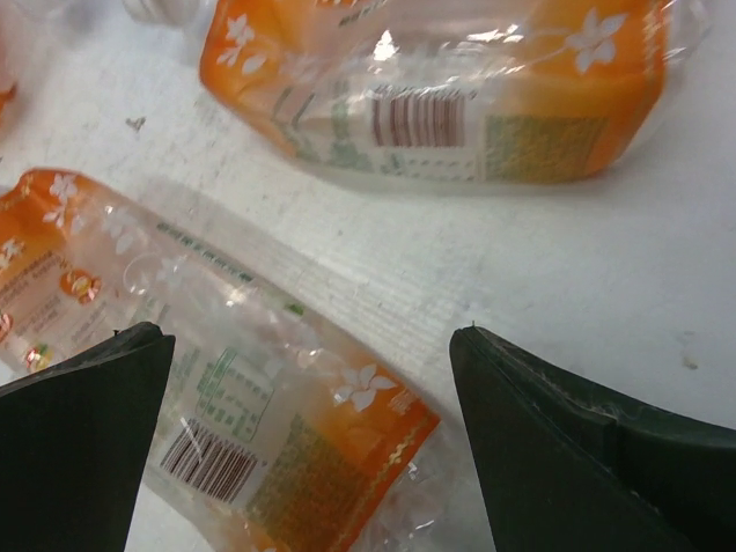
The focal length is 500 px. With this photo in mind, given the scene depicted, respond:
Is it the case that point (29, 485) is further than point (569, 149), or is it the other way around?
point (569, 149)

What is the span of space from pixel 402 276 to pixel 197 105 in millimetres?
123

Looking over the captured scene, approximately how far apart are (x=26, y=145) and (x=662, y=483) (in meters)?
0.289

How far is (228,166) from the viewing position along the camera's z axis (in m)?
0.211

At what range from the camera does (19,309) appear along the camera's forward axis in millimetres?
154

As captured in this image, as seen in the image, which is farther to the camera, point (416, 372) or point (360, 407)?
point (416, 372)

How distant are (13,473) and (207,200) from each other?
0.504ft

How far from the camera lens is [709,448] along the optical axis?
5.9 cm

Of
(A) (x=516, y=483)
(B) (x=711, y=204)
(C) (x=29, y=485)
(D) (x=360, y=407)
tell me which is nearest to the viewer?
(C) (x=29, y=485)

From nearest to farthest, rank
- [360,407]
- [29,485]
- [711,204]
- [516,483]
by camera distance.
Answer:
[29,485], [516,483], [360,407], [711,204]

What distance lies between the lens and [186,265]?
0.531ft

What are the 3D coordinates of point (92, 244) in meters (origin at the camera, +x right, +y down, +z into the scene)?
(-0.096, -0.011, 0.166)

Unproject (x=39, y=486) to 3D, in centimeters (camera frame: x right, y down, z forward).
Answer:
(-5.4, 3.5, 7.7)

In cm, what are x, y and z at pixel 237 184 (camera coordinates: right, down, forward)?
(-5.5, -3.9, 20.8)

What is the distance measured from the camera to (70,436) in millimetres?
87

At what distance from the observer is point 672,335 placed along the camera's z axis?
0.164 metres

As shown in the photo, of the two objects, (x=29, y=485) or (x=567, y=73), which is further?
(x=567, y=73)

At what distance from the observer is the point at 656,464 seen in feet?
0.214

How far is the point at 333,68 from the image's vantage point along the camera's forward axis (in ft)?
0.494

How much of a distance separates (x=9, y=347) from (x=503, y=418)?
0.153 metres

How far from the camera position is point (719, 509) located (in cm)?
5.7

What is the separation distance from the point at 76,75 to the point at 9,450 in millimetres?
235

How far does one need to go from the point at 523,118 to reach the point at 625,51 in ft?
0.086
